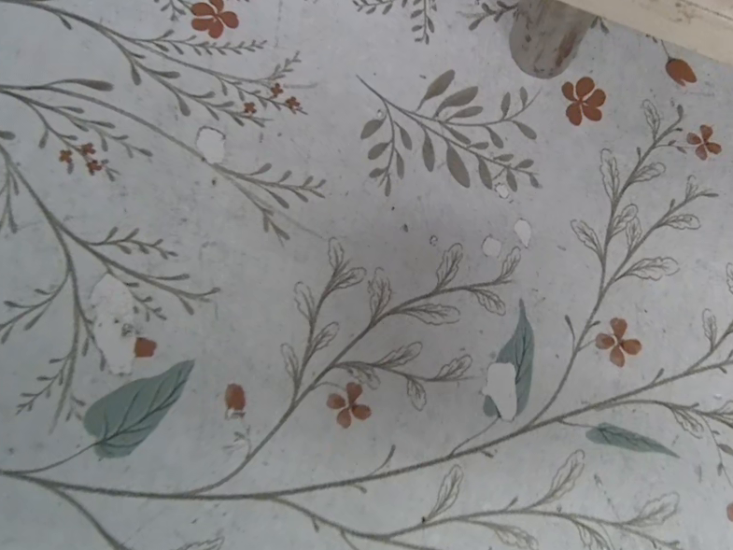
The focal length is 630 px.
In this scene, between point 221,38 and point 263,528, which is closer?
point 263,528

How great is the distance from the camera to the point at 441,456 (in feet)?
0.60

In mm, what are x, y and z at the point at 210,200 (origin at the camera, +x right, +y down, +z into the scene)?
(-45, -22, 204)

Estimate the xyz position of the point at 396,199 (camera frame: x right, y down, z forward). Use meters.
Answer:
(0.011, -0.023, 0.201)

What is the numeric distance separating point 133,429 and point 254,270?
5.2 cm

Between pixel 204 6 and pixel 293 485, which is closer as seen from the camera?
pixel 293 485

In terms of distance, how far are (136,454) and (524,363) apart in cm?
11.2

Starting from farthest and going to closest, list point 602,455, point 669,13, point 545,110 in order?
point 545,110 → point 602,455 → point 669,13

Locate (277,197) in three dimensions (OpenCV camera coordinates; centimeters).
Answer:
(-2.5, -2.3, 20.3)

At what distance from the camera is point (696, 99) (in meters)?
0.20

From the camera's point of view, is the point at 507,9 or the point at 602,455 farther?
the point at 507,9

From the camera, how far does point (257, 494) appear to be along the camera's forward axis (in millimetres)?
186

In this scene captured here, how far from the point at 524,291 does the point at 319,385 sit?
0.220 ft

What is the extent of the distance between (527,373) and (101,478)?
0.12 m

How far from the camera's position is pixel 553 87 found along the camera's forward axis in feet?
0.68

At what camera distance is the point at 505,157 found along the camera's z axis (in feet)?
0.66

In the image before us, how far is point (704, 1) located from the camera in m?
0.14

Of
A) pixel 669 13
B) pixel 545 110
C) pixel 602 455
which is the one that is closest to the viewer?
pixel 669 13

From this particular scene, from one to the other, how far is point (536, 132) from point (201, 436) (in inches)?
5.31

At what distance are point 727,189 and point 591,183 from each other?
0.05 metres

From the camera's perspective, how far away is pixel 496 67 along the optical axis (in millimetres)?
208

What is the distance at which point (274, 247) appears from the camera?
0.655 ft

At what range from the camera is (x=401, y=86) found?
208 millimetres
